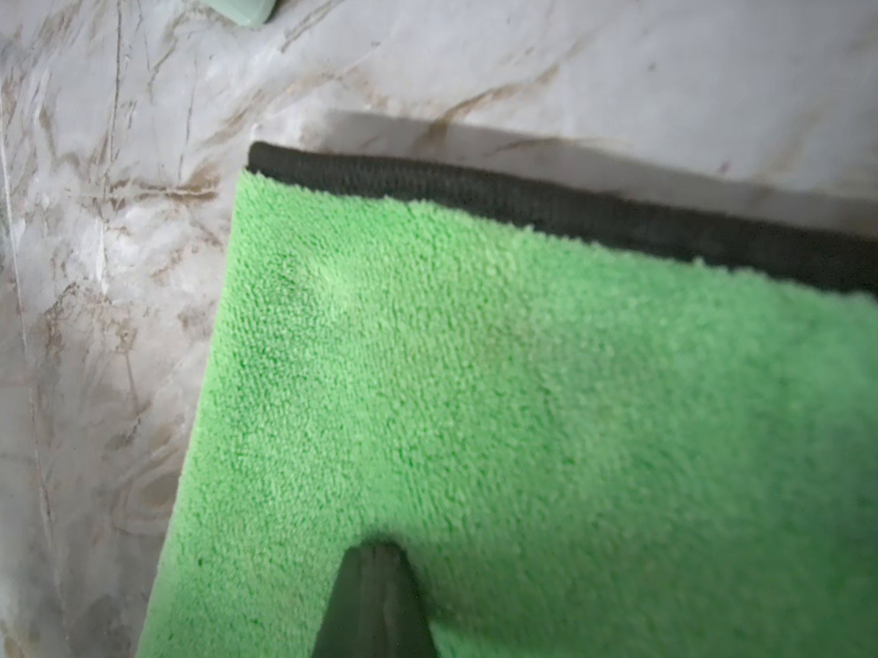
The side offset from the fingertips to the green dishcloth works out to 4.4 cm right.
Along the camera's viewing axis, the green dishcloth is 6.9 cm out.
